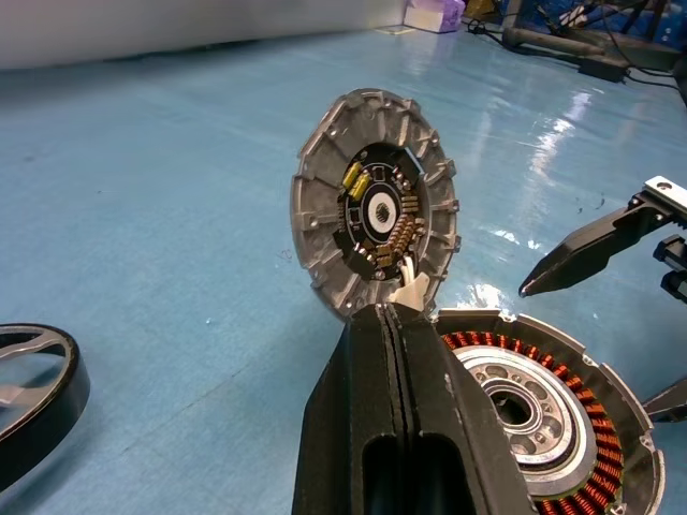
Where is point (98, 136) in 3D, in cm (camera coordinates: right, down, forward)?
(-20.3, -10.3, 34.5)

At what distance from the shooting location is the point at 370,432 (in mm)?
60

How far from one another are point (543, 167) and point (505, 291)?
0.210m

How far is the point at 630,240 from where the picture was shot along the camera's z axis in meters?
0.191

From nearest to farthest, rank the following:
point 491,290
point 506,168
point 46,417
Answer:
point 46,417, point 491,290, point 506,168

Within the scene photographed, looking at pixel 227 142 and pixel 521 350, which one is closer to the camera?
pixel 521 350

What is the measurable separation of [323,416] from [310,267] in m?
0.069

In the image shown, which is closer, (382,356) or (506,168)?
(382,356)

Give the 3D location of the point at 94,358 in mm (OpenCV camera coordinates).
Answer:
(-108, 42, 181)

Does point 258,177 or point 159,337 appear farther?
point 258,177

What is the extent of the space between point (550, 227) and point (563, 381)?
18.8 cm

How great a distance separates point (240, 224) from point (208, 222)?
20 mm

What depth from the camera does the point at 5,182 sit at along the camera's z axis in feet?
0.926

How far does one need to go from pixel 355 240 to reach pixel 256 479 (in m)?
0.091

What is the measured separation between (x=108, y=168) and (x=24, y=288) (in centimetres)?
12.8

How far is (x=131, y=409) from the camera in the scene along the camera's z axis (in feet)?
0.538

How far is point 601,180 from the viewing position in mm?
400

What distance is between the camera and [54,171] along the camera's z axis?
0.982 feet

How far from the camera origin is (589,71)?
75.3cm

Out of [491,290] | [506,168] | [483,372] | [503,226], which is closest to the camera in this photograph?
[483,372]

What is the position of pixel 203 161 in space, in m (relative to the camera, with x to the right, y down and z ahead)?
(-0.110, -0.078, 0.329)

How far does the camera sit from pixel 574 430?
14.5cm

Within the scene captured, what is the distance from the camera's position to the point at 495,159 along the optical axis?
40.2cm
